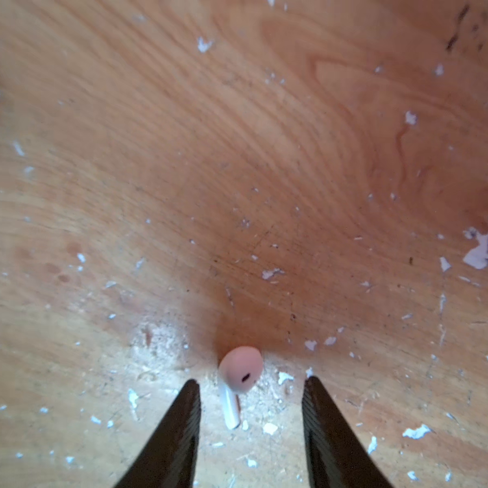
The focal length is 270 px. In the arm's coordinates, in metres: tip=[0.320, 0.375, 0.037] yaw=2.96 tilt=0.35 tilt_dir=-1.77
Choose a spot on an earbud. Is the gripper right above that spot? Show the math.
Earbud: pixel (242, 363)
Going straight down, the gripper lands at: (249, 373)
Gap right in the image ~ -0.003 m
Gap up in the image ~ 0.003 m
Image right, in the arm's axes = (cos(yaw), sin(yaw)) = (cos(2.96), sin(2.96)) = (-0.984, 0.181)
Image up, in the arm's axes = (-sin(yaw), cos(yaw)) = (-0.181, -0.984)
Move = gap right * image right + gap up * image up = -0.003 * (-0.984, 0.181) + 0.003 * (-0.181, -0.984) = (0.002, -0.003) m
New position = tip + move = (0.320, 0.375) + (0.002, -0.003) = (0.322, 0.372) m
Length of the move = sqrt(0.002**2 + (-0.003)**2) = 0.004 m
Lined up (within 0.02 m)? 0.004 < 0.02, so yes
